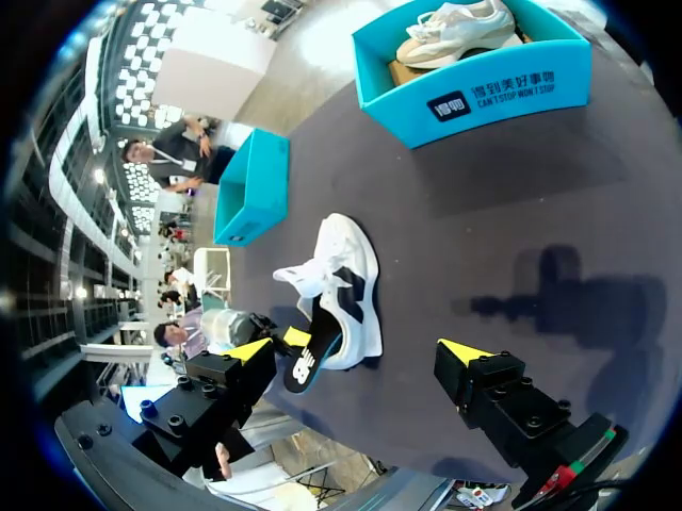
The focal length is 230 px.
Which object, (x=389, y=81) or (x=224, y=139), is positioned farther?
(x=224, y=139)

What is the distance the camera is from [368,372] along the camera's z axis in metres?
0.409

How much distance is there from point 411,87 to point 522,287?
0.303 m

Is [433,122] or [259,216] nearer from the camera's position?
[433,122]

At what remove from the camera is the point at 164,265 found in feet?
17.857

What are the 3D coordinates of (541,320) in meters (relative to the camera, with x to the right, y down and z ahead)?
(0.251, 0.080, 0.218)

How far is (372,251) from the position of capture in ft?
1.337

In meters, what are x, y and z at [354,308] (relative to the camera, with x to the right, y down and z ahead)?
(-0.003, 0.078, 0.369)

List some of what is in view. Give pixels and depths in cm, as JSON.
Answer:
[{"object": "shoe", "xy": [352, 266], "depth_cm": 38.5}]

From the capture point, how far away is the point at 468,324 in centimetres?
29.3

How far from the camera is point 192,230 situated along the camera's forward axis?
6135mm

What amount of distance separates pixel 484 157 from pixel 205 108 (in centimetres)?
724.2

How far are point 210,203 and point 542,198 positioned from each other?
6.298 m

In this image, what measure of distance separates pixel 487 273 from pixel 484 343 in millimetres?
103

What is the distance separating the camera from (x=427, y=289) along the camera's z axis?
342mm

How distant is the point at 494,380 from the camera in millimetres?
66

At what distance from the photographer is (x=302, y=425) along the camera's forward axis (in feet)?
4.914

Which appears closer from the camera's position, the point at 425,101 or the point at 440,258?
the point at 425,101
